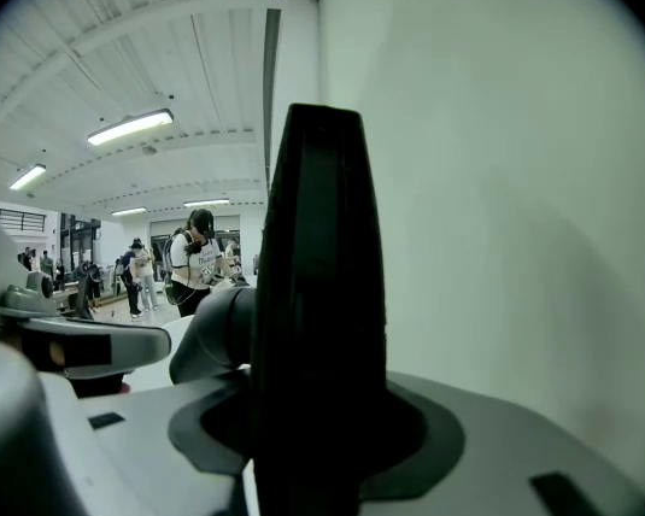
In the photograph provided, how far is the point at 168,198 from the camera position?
3.680 meters

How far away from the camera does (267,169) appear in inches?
127.24

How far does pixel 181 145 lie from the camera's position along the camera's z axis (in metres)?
2.051

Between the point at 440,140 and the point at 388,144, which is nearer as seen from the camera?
the point at 440,140

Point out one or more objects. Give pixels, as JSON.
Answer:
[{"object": "nozzle", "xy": [316, 327]}]

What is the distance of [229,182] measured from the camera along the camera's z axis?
12.911ft

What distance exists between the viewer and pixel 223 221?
481.6 cm

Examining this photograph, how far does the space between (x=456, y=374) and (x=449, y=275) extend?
121 mm

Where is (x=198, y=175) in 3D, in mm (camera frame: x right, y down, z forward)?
(-2660, -1846, 3327)

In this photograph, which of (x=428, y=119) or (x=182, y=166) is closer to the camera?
(x=428, y=119)

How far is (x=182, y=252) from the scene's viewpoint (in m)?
1.305

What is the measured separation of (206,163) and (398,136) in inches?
152.99

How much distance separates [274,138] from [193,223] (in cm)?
120.9

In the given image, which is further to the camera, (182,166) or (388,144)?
(182,166)

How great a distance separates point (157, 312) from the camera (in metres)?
2.844

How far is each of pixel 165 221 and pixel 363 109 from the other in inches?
252.21

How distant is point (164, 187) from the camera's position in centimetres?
344.8

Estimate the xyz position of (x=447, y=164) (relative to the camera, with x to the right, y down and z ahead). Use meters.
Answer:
(0.152, -0.116, 0.187)
